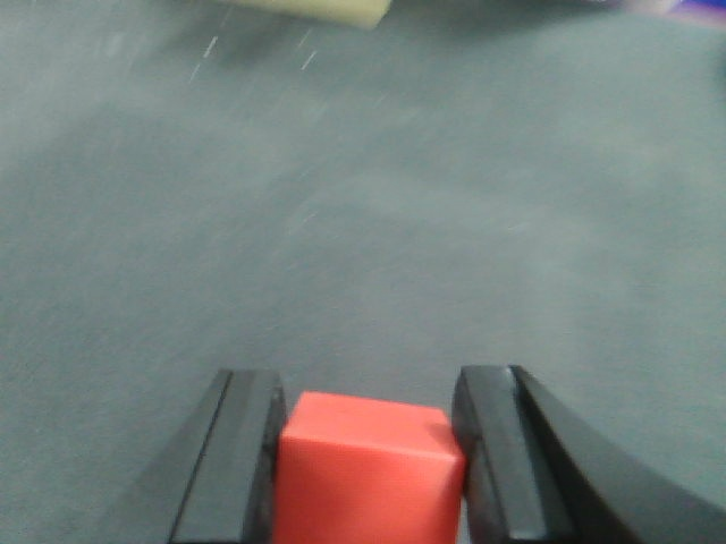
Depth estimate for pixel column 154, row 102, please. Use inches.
23.7 in.
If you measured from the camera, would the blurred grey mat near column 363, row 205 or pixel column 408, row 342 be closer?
Pixel column 408, row 342.
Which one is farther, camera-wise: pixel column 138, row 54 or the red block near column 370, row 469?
I think pixel column 138, row 54.
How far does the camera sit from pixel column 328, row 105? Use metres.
I'd estimate 0.631 m.
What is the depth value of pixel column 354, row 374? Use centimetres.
The depth is 40.9 cm.
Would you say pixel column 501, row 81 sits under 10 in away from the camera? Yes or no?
no
